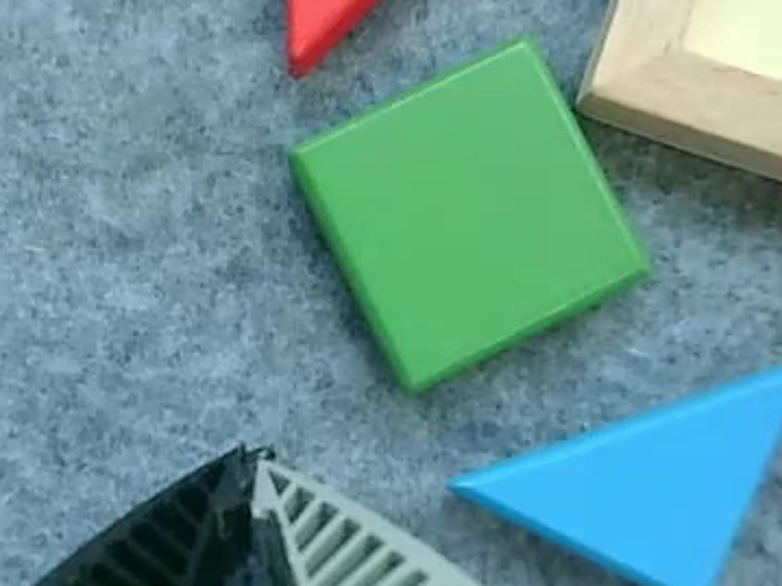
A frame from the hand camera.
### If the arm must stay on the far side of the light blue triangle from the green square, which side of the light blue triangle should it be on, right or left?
Right.

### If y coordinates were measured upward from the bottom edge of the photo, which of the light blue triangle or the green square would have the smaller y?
The light blue triangle.

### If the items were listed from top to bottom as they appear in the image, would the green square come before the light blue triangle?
Yes.

